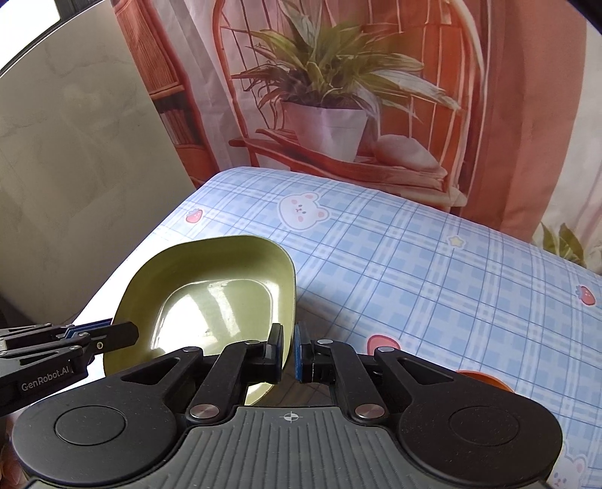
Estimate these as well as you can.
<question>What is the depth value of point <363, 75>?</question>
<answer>Point <363, 75> lies at roughly 11 in from the camera.</answer>
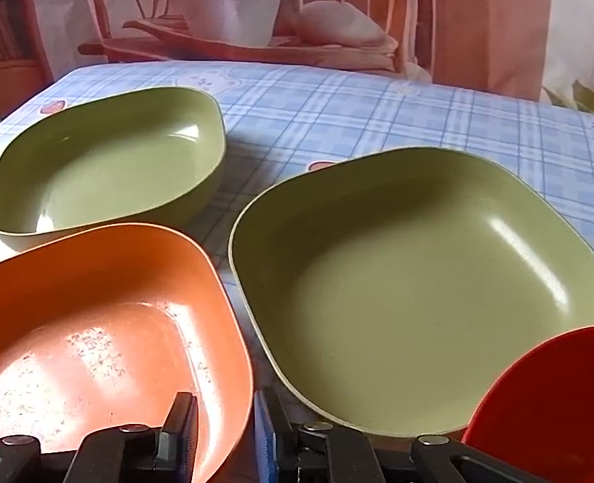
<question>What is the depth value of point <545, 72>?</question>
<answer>Point <545, 72> lies at roughly 18 in from the camera.</answer>
